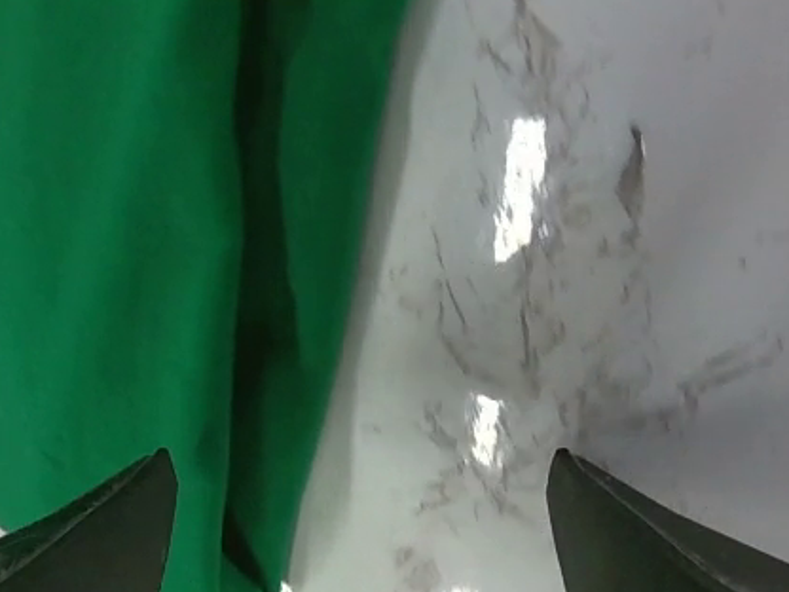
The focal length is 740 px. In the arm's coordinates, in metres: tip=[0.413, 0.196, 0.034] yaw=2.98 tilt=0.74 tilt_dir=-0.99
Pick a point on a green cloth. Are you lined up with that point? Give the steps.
Green cloth: pixel (73, 143)
Going straight down, the gripper lands at: (417, 433)
Offset right in the image ≈ -0.052 m
Offset up in the image ≈ 0.063 m
Image right, in the arm's axes = (cos(yaw), sin(yaw)) = (cos(2.98), sin(2.98)) = (-0.987, 0.161)
Image up, in the arm's axes = (-sin(yaw), cos(yaw)) = (-0.161, -0.987)
Move = offset right × image right + offset up × image up = -0.052 × (-0.987, 0.161) + 0.063 × (-0.161, -0.987) = (0.041, -0.071) m
Target = tip + move = (0.413, 0.196) + (0.041, -0.071) = (0.454, 0.125) m
Distance to move = √(0.041² + (-0.071)²) = 0.082 m
Lined up (within 0.02 m)? 0.082 ≥ 0.02, so no
